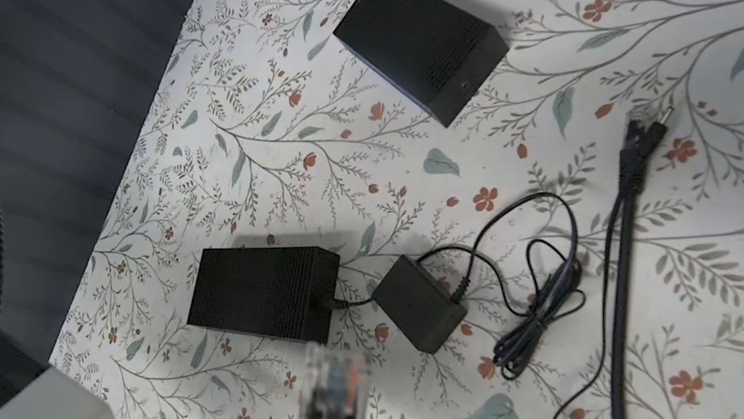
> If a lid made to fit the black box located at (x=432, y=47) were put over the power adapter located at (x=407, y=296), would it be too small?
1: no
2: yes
1
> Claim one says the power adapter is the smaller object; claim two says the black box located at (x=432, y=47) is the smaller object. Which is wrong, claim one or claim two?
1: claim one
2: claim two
2
